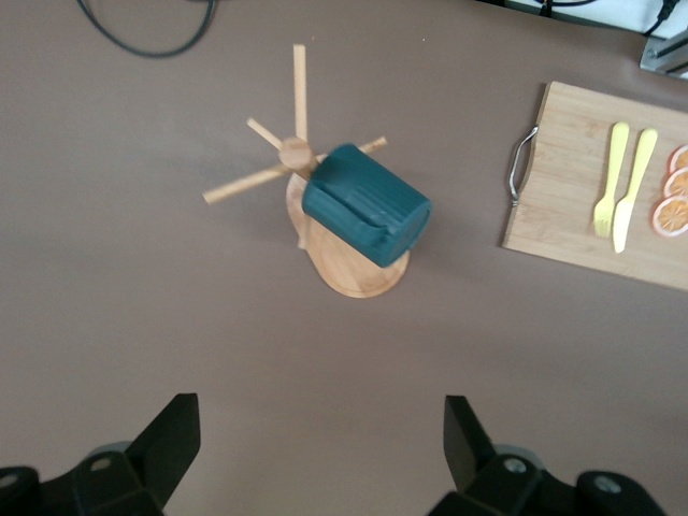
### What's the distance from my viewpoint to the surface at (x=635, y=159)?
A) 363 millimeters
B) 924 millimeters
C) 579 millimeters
C) 579 millimeters

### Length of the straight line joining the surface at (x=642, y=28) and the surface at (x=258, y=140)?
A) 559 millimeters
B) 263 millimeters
A) 559 millimeters

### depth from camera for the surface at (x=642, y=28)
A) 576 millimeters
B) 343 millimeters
A) 576 millimeters

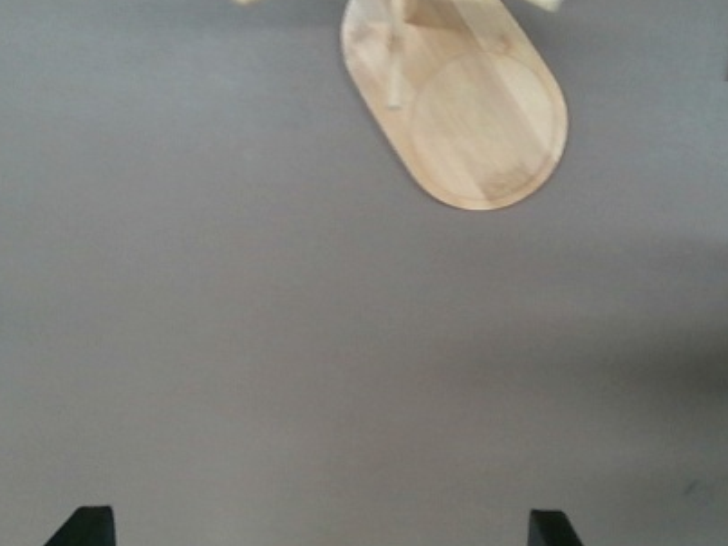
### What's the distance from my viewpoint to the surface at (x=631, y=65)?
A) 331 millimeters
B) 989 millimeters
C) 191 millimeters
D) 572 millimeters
D) 572 millimeters

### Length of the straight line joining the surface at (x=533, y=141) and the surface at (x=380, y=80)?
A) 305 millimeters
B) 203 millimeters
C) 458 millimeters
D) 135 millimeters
D) 135 millimeters

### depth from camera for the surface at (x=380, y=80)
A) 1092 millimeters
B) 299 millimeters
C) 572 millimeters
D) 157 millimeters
C) 572 millimeters

